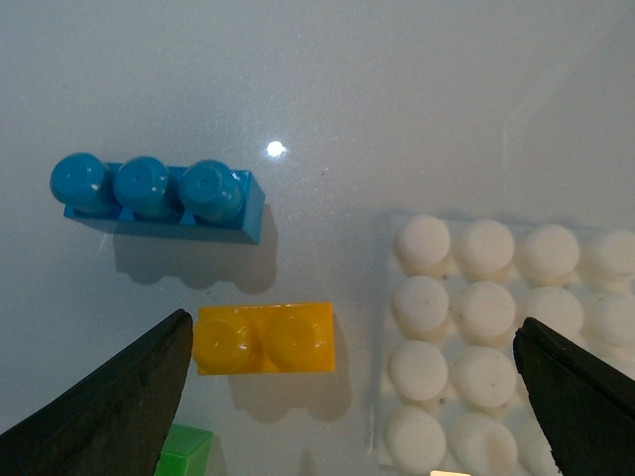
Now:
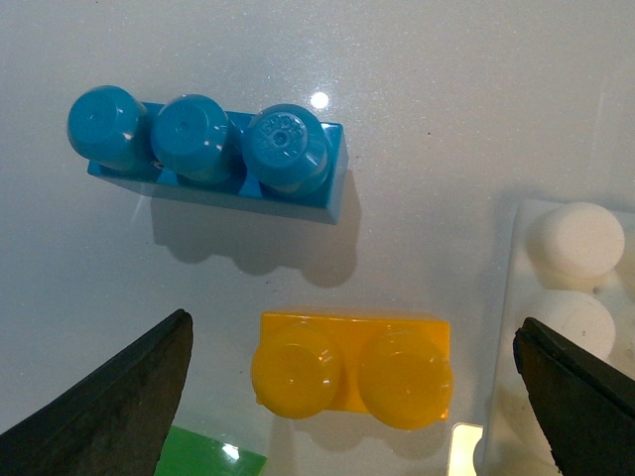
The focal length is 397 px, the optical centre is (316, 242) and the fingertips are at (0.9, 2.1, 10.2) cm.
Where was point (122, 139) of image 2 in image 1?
[91, 189]
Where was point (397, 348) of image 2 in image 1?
[289, 316]
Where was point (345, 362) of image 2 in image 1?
[259, 336]
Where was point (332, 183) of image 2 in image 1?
[246, 212]
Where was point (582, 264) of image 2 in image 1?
[423, 257]
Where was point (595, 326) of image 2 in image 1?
[434, 297]
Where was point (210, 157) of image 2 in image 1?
[157, 198]
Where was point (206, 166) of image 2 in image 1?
[154, 204]
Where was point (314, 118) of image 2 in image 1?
[226, 168]
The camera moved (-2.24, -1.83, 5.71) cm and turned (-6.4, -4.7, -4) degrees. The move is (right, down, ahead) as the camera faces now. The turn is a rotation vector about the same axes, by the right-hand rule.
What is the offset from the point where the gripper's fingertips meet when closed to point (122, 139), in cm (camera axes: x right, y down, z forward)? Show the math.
In image 1: (91, 189)
Lens distortion: small
Without the rotation = (91, 189) rotated by (6.4, 4.7, 4) degrees = (133, 132)
Disparity in x = 133 - 122 = 11 px
Pixels from centre = 133 - 316 = -183 px
Depth = (focal length × move right - pixels from centre × move ahead) / disparity = (397 × (-2.24) - (-183) × 5.71) / 11 = (-889.28 - (-1044.93)) / 11 = 155.65 / 11 = 14.2 cm
Right of the camera = (x - centre x) × depth / focal length = (122 - 316) × 14.2 / 397 = -6.9 cm
Down from the camera = (y - centre y) × depth / focal length = (139 - 242) × 14.2 / 397 = -3.7 cm
From the fingertips = (right, down, depth) - fingertips = (-6.9, -3.7, 14.2) - (0.9, 2.1, 10.2) = (-7.8, -5.8, 4.0) cm
Between the fingers? no
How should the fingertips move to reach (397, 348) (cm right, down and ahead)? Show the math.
In image 1: (289, 316)
Lens distortion: small
Without the rotation = (289, 316) rotated by (6.4, 4.7, 4) degrees = (318, 270)
Disparity in x = 318 - 397 = -79 px
Pixels from centre = 318 - 316 = 2 px
Depth = (focal length × move right - pixels from centre × move ahead) / disparity = (397 × (-2.24) - 2 × 5.71) / (-79) = (-889.28 - 11.42) / (-79) = -900.7 / (-79) = 11.4 cm
Right of the camera = (x - centre x) × depth / focal length = (397 - 316) × 11.4 / 397 = 2.3 cm
Down from the camera = (y - centre y) × depth / focal length = (348 - 242) × 11.4 / 397 = 3.0 cm
From the fingertips = (right, down, depth) - fingertips = (2.3, 3.0, 11.4) - (0.9, 2.1, 10.2) = (1.4, 0.9, 1.2) cm
Between the fingers? maybe
